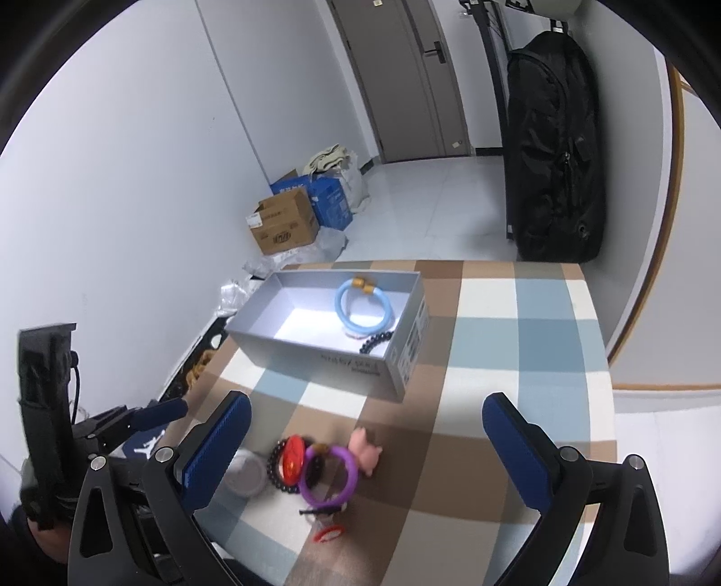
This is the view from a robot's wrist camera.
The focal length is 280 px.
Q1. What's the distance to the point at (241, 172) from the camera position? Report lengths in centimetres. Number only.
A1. 109.7

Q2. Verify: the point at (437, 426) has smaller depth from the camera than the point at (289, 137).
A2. yes

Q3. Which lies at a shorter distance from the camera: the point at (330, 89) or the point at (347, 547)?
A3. point at (347, 547)

